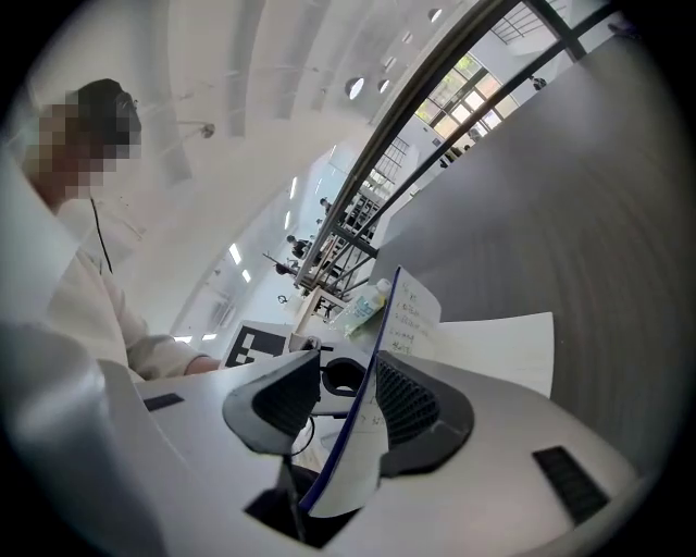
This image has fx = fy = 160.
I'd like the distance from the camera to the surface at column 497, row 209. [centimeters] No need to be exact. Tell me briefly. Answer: The surface at column 497, row 209 sits 20 cm from the camera.
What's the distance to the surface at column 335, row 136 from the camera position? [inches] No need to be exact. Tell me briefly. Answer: From the viewpoint of this photo, the surface at column 335, row 136 is 149 in away.
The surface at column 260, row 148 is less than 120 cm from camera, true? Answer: no
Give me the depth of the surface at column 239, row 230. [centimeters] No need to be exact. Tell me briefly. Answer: The estimated depth of the surface at column 239, row 230 from the camera is 226 cm.
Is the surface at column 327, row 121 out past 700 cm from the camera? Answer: no
